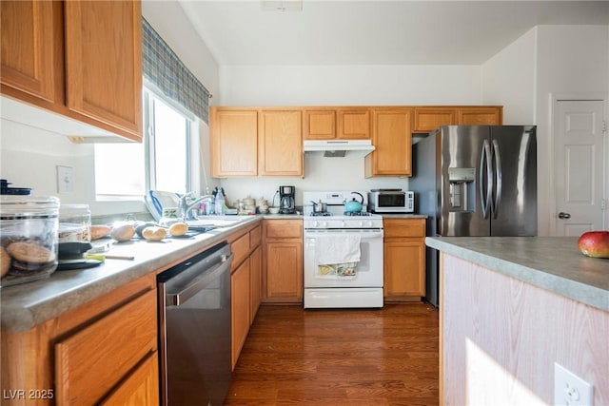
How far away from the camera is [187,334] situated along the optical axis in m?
0.93

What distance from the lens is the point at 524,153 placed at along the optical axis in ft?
8.34

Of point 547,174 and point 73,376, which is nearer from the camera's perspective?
point 73,376

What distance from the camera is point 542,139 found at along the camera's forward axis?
2672mm

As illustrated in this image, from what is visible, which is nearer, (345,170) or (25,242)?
(25,242)

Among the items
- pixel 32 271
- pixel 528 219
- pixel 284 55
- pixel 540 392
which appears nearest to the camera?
pixel 32 271

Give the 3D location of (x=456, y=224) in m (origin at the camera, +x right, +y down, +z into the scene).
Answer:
(1.43, 0.21, 2.56)

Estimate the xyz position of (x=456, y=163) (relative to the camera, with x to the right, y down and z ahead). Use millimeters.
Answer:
(1427, -376, 2555)

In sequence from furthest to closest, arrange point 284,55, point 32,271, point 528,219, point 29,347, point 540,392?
point 284,55 → point 528,219 → point 540,392 → point 32,271 → point 29,347

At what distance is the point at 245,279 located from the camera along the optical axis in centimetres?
191

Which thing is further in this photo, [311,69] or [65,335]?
[311,69]

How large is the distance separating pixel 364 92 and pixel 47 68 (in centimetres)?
319

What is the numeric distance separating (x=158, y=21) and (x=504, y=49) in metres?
3.47

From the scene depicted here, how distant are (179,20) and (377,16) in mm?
1703

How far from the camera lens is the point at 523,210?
8.39ft

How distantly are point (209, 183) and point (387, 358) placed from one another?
7.75ft

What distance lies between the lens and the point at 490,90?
323 cm

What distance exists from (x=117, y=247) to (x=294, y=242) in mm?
1897

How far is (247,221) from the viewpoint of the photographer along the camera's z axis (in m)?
2.04

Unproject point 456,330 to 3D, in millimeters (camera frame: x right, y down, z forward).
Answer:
(548, 460, 981)

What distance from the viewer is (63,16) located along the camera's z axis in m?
0.78

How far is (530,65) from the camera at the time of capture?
274 centimetres

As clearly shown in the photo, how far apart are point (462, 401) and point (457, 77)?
3.60 m
